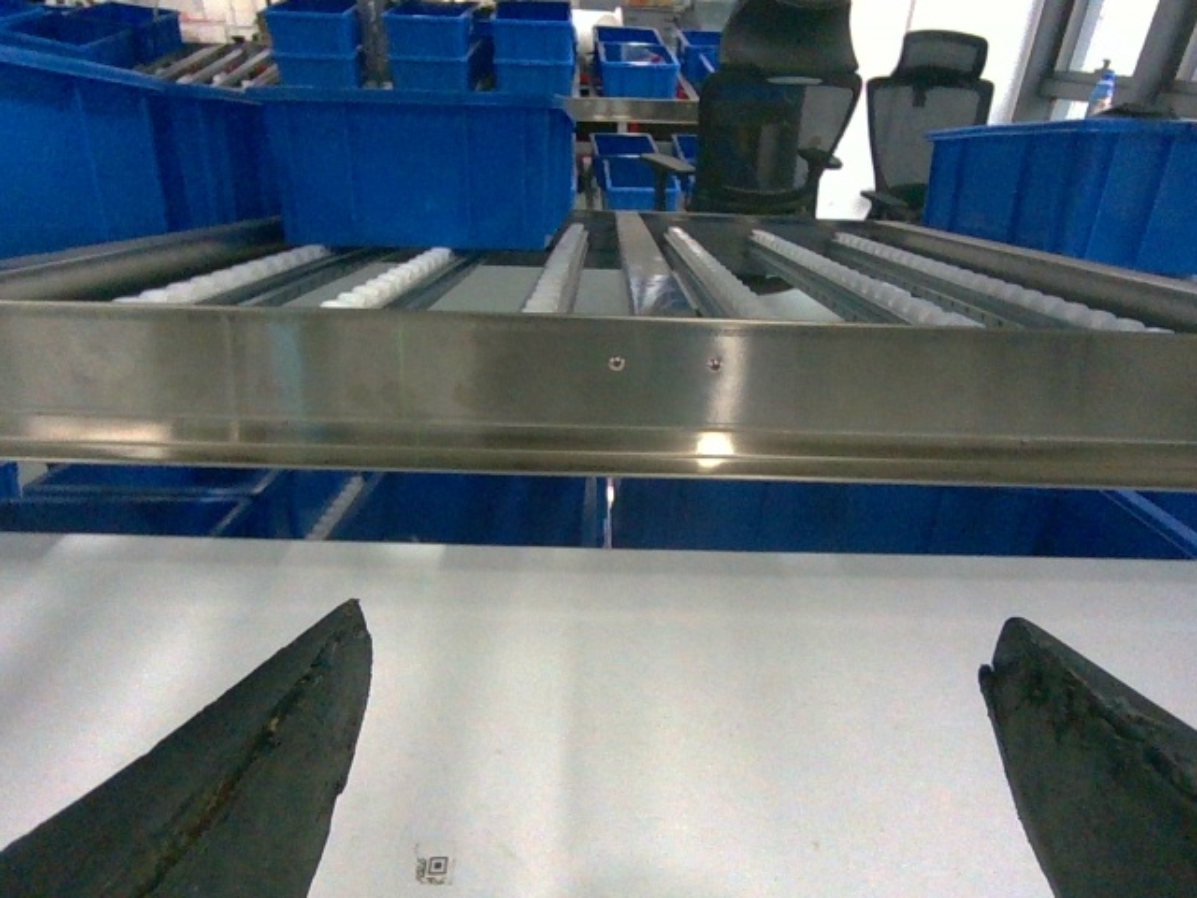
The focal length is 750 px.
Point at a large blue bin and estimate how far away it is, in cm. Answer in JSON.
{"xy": [451, 186], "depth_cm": 88.4}
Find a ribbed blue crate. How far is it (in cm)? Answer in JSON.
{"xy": [1095, 188], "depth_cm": 89.8}
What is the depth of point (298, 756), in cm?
7.9
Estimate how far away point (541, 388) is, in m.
0.44
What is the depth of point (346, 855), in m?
0.33
